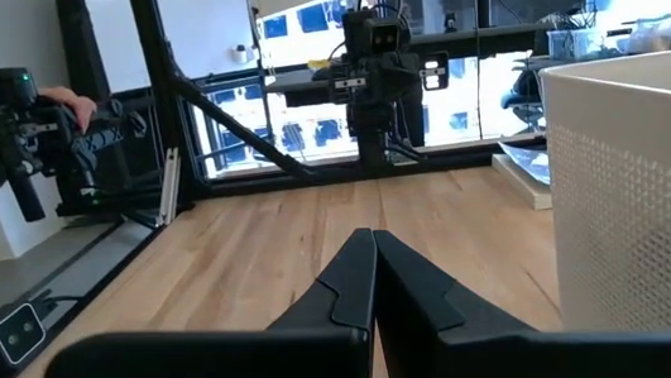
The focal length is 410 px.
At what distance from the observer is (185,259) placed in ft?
1.84

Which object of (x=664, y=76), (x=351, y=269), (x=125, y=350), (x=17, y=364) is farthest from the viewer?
(x=17, y=364)

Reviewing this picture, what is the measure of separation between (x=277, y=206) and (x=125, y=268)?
0.25m

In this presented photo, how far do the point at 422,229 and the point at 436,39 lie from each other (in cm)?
70.2

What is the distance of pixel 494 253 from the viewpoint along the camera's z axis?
1.533 feet

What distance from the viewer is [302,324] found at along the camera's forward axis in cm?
6.0

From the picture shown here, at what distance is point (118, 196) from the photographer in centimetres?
82.7

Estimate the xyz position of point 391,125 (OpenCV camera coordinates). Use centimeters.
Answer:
(10.1, -11.5, 74.1)

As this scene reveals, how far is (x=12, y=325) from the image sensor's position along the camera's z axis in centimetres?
37.9

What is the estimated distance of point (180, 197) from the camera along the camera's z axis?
766 millimetres

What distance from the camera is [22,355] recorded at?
0.38 m

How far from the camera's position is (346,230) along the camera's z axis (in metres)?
0.57

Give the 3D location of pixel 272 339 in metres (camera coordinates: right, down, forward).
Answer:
(-0.006, 0.013, 0.036)

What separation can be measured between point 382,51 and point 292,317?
573 millimetres

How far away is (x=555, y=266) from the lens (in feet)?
1.40

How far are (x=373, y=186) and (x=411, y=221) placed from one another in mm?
166

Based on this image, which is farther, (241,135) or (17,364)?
(241,135)

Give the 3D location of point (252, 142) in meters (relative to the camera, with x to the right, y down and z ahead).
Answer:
(-0.153, -0.086, 0.747)

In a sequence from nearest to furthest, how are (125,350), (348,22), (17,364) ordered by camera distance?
1. (125,350)
2. (17,364)
3. (348,22)

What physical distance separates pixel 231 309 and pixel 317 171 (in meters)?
0.38

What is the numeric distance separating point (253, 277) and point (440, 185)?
0.35 m

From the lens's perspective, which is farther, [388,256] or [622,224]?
[622,224]
